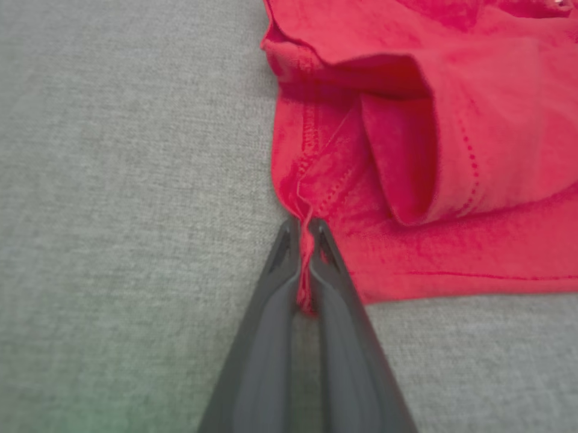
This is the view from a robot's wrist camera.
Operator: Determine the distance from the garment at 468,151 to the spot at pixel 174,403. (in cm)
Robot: 10.2cm
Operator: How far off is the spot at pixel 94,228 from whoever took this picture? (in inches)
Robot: 3.6in
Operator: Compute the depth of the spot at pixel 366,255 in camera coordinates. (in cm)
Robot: 9.2cm
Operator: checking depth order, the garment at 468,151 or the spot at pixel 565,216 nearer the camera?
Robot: The garment at 468,151
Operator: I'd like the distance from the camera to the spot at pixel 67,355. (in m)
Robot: 0.077m
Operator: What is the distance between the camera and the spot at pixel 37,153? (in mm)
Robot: 103mm
